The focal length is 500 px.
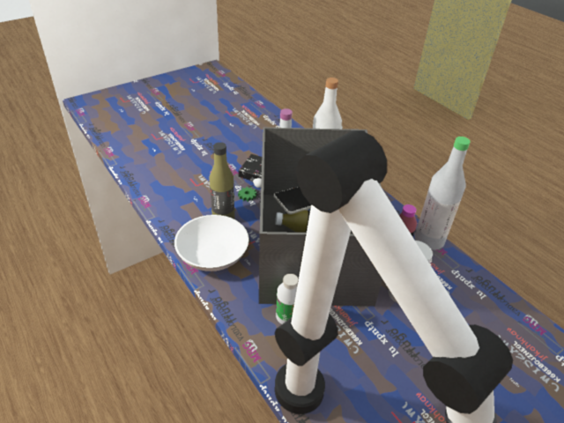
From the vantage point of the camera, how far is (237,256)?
1190mm

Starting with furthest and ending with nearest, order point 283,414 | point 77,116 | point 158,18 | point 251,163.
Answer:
point 158,18 > point 77,116 > point 251,163 > point 283,414

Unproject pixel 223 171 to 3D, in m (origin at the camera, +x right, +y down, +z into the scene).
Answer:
(-0.141, -0.096, 1.186)

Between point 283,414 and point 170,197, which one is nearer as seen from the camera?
point 283,414

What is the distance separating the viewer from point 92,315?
217.5 cm

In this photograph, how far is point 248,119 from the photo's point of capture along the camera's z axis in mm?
1682

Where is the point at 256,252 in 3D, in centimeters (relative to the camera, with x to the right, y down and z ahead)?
(-6.2, 10.1, 122.5)

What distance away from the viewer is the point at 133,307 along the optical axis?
2220 millimetres

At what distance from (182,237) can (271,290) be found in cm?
27.6

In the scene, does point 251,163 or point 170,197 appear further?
point 251,163

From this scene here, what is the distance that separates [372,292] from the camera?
1083mm

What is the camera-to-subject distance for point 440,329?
22.67 inches

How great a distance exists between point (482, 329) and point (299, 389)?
1.306ft

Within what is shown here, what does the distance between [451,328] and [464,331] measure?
0.02m

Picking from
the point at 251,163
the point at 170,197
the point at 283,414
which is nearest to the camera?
the point at 283,414

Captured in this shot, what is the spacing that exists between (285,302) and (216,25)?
1.31 meters

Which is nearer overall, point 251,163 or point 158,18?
point 251,163

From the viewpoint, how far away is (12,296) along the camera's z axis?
2234 mm

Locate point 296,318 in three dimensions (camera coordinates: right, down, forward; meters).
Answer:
(0.022, 0.166, 0.773)

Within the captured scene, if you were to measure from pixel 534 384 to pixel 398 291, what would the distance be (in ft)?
1.97

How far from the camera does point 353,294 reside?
108.9 cm

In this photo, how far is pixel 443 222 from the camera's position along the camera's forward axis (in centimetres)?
119.4

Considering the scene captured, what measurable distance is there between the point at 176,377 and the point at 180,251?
3.289ft
